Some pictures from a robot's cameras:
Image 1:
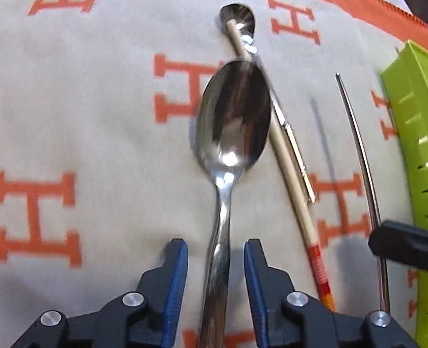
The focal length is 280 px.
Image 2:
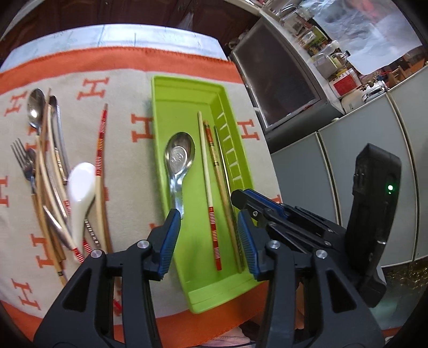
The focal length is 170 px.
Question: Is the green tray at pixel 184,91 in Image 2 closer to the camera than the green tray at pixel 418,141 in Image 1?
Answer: no

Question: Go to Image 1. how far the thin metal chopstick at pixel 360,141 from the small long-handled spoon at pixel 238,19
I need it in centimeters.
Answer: about 11.4 cm

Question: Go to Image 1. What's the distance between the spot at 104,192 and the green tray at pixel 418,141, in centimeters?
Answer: about 22.0 cm

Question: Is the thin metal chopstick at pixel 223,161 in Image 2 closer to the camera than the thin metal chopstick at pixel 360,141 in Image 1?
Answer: no

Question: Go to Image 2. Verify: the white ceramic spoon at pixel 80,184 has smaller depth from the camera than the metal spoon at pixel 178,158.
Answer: yes

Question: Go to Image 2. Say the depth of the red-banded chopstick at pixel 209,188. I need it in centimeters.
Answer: about 21.3 cm

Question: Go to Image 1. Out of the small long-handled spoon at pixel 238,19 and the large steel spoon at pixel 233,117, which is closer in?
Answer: the large steel spoon

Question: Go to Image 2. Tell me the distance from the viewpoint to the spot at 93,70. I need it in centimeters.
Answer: about 18.2 cm

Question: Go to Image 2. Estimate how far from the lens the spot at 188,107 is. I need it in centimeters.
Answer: about 24.1 cm

